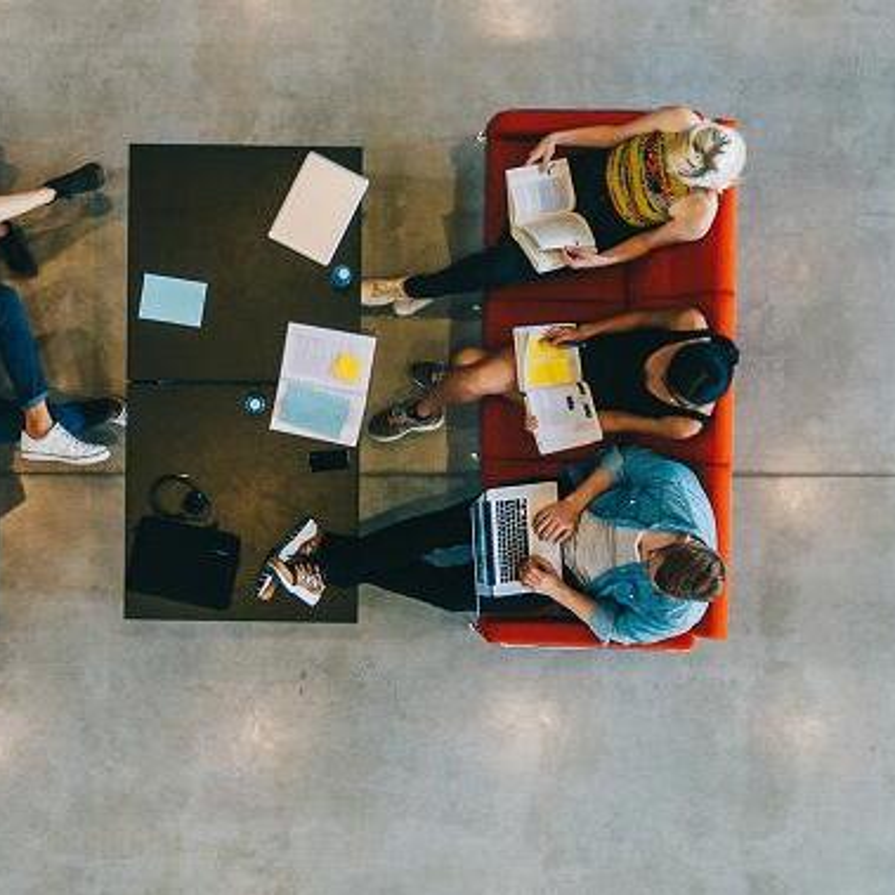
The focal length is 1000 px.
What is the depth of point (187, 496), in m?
3.18
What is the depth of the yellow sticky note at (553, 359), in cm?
326.6
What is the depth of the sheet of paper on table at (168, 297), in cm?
322.9
